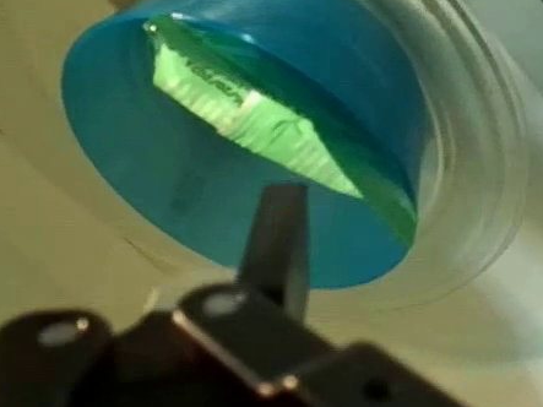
> What's the range from the camera to the green packet near (240, 91)?
24.2cm
> The green packet near (240, 91) — real length?
8.3cm
> Give me the range from the camera to the blue bowl near (289, 21).
25.2cm
